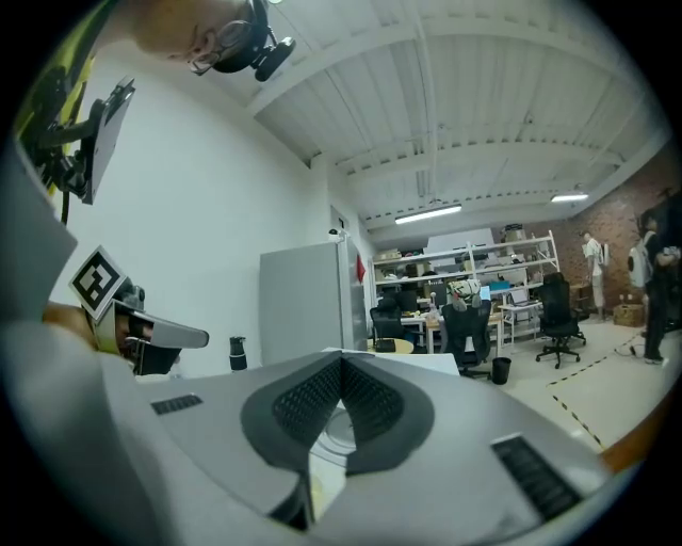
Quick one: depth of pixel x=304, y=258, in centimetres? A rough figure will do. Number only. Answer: 83
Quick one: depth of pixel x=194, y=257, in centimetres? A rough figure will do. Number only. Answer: 64
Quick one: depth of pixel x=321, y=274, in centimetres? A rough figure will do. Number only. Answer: 79
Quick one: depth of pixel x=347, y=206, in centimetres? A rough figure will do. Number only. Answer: 209
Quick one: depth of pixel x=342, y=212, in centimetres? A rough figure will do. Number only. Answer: 188
